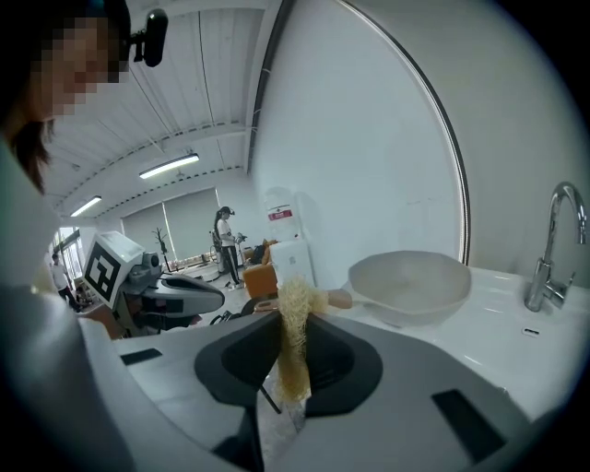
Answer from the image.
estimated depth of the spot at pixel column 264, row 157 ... 187 centimetres.
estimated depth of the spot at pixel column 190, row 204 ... 308 centimetres.
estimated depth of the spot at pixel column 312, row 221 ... 105 centimetres.
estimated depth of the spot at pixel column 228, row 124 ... 180 centimetres.
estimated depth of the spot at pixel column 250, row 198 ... 350 centimetres.
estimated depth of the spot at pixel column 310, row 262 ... 122 centimetres.
